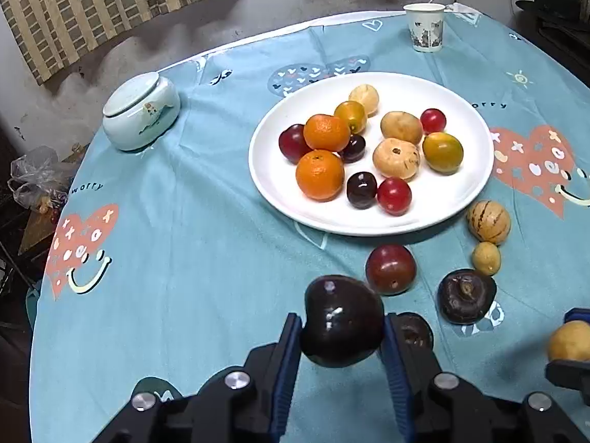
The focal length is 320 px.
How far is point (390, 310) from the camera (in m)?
0.243
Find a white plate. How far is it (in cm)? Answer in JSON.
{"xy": [438, 196], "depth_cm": 29.0}
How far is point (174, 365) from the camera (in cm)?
23.0
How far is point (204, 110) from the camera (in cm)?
43.0
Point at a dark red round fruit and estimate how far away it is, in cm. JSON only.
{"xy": [390, 265], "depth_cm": 23.1}
